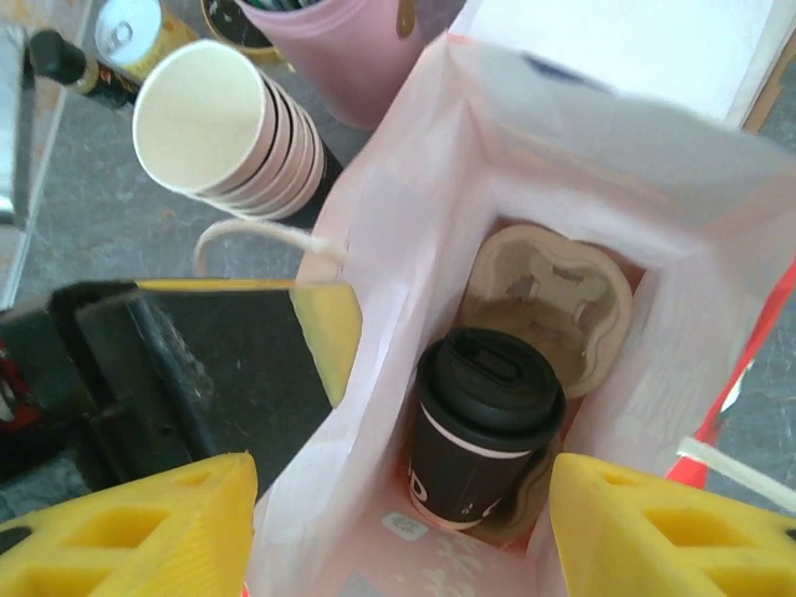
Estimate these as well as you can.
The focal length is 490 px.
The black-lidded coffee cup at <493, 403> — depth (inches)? 10.2 in
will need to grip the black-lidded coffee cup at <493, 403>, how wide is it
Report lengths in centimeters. 8.0 cm
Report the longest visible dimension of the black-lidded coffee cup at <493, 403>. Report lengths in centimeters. 12.5 cm
